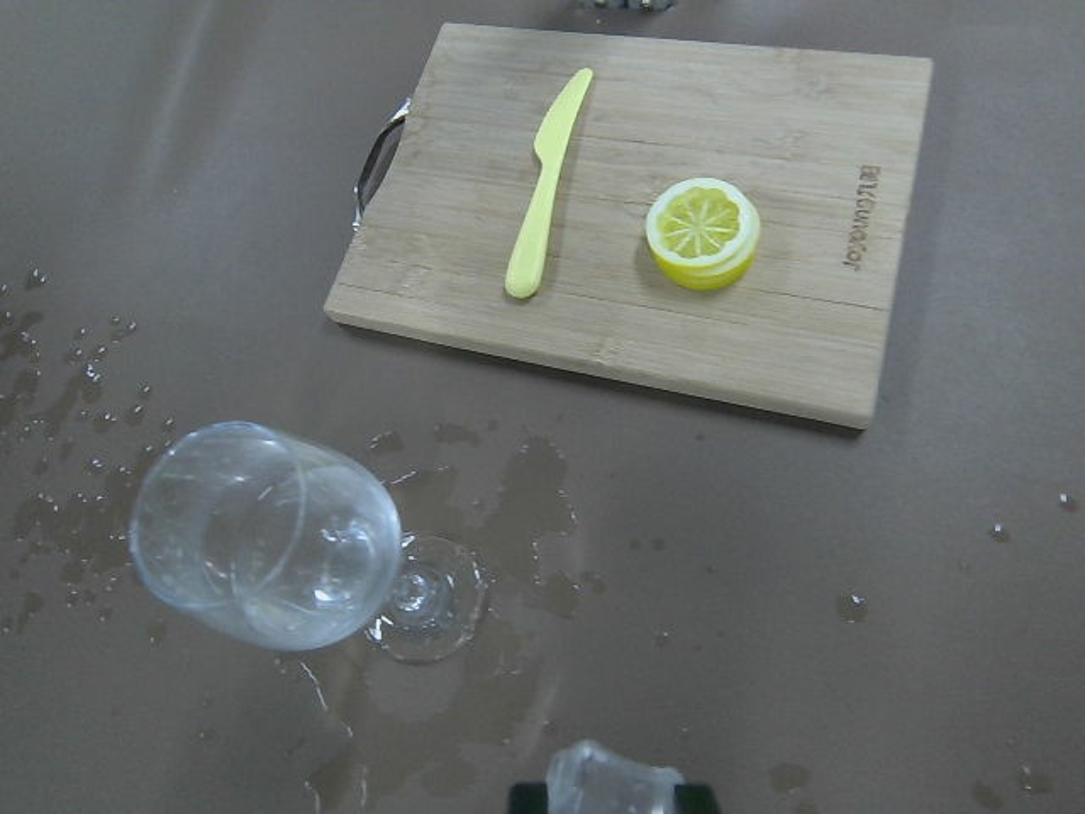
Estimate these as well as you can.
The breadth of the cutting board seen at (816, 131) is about 322 mm.
